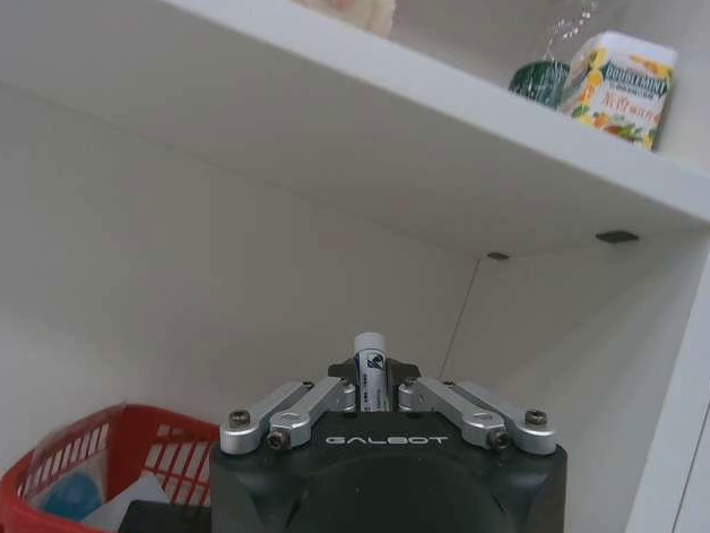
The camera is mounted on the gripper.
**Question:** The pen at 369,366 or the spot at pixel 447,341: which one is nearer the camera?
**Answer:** pen at 369,366

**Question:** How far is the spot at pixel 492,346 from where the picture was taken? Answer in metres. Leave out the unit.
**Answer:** 0.30

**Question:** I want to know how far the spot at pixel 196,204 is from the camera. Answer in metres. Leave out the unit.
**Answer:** 0.35

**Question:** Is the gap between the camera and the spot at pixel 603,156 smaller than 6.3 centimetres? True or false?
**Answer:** false

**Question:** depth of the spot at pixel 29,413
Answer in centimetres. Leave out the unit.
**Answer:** 33

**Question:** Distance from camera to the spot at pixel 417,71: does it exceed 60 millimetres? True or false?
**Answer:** true

